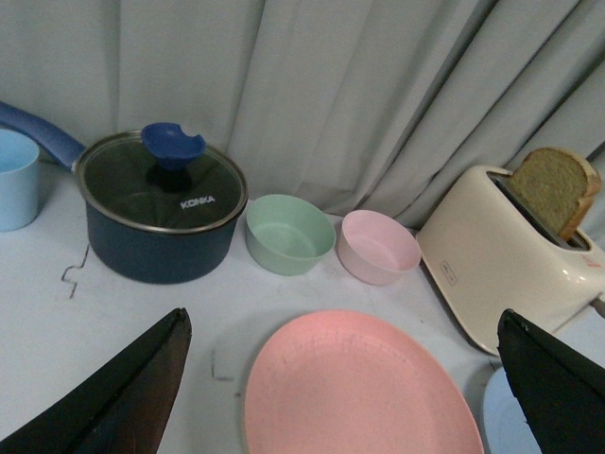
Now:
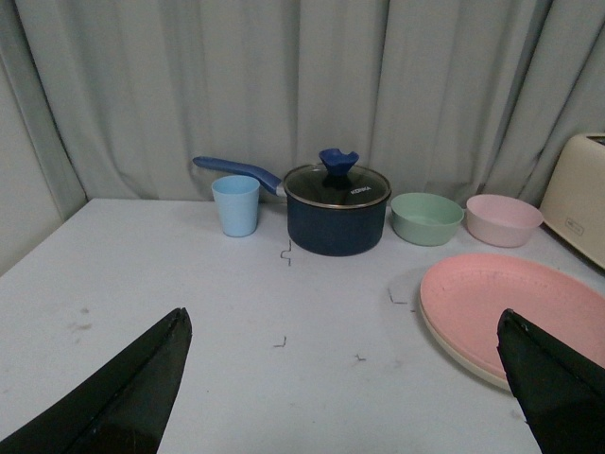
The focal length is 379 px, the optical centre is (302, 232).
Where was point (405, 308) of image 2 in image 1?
[227, 389]
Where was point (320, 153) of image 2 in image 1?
[149, 129]
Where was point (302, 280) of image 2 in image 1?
[84, 329]
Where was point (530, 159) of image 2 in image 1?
[423, 180]
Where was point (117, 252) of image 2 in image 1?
out of view
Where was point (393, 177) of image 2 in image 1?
[259, 169]
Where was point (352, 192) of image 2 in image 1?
[183, 205]
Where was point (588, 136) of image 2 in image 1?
[487, 171]
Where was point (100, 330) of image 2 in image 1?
out of view
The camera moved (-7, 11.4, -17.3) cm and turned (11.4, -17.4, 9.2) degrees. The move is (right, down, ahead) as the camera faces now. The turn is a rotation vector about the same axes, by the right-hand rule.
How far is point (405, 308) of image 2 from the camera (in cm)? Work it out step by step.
In image 1: (227, 389)
Lens distortion: small
With the camera's turn undone = (227, 389) rotated by (-11.4, 17.4, -9.2) degrees = (377, 488)
Parallax in y = 488 - 308 = 180 px
Pixels from centre = 488 - 232 = 256 px
Depth = (focal length * move down - pixels from centre * move ahead) / parallax = (379 * 11.4 - 256 * (-17.3)) / 180 = (4320.6 - (-4428.8)) / 180 = 8749.4 / 180 = 48.6 cm
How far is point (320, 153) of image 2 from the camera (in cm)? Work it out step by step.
In image 1: (149, 129)
Lens distortion: small
With the camera's turn undone = (149, 129) rotated by (-11.4, 17.4, -9.2) degrees = (267, 226)
Parallax in y = 226 - 153 = 73 px
Pixels from centre = 226 - 232 = -6 px
Depth = (focal length * move down - pixels from centre * move ahead) / parallax = (379 * 11.4 - (-6) * (-17.3)) / 73 = (4320.6 - 103.8) / 73 = 4216.8 / 73 = 57.8 cm
